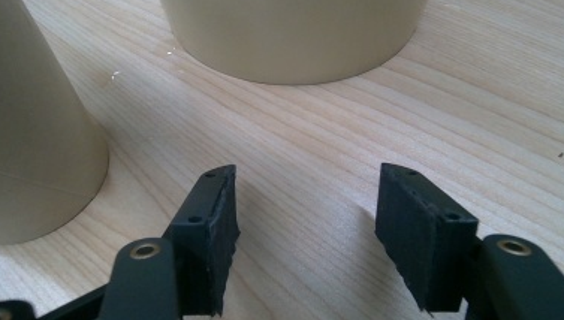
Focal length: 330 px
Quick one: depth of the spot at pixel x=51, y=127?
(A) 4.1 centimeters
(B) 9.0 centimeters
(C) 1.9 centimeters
B
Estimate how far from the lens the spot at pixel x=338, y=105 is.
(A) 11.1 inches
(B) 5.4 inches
B
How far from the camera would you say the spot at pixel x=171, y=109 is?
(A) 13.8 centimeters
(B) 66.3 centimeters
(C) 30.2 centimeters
A
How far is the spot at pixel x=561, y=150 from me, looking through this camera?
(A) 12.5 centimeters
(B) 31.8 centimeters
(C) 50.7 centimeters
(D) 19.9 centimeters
A
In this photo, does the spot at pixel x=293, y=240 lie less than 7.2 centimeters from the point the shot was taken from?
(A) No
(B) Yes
A
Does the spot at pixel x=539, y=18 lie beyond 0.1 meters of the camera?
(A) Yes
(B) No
A
